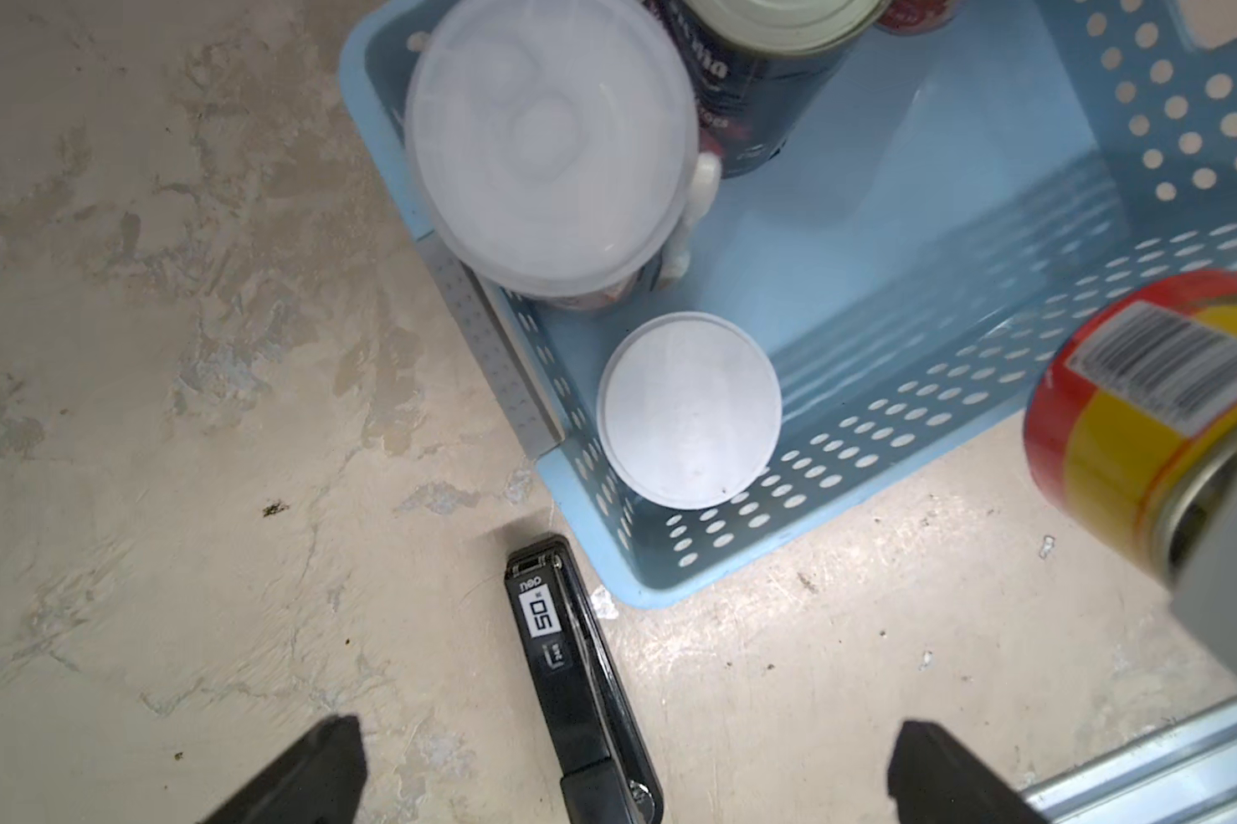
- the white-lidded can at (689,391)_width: 6.4 cm
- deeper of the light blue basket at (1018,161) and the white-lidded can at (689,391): The light blue basket
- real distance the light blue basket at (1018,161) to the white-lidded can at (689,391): 20.4 cm
